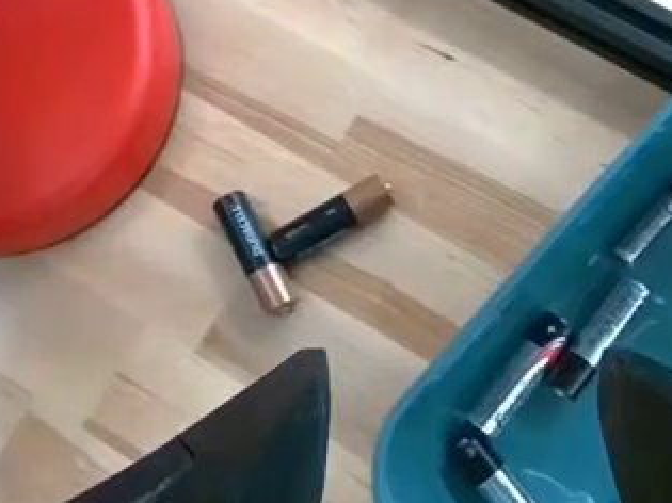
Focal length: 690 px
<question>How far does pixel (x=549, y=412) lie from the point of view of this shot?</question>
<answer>25.4 centimeters.</answer>
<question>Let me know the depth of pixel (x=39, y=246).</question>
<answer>28.7 centimeters.</answer>
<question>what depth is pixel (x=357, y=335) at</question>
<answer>27.0 centimeters.</answer>
